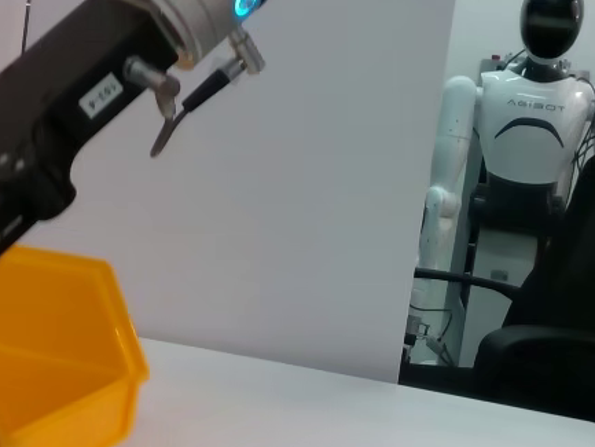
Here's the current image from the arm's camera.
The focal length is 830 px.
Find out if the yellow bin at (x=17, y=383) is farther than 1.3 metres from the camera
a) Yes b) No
b

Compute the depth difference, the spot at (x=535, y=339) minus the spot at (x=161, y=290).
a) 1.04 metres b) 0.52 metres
b

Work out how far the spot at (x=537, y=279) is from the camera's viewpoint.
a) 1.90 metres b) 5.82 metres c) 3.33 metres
a

